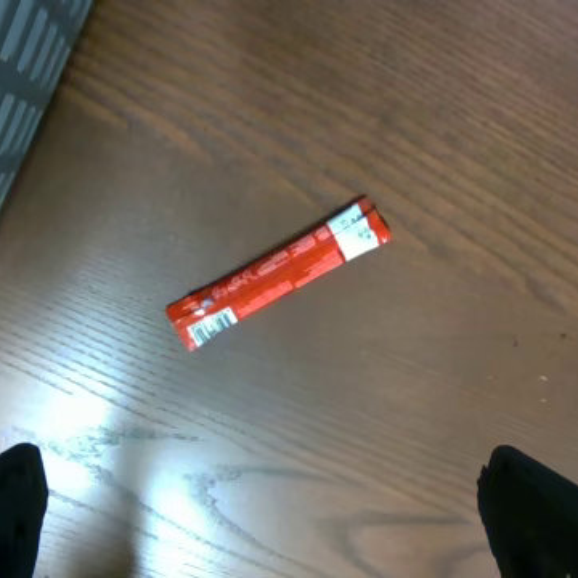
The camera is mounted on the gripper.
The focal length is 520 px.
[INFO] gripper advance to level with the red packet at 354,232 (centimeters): 26.4
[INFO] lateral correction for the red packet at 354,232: right
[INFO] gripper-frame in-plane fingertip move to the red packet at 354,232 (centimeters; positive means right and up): 6.4, -4.9
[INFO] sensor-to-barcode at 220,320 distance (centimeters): 35.6
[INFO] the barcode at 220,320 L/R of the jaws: left
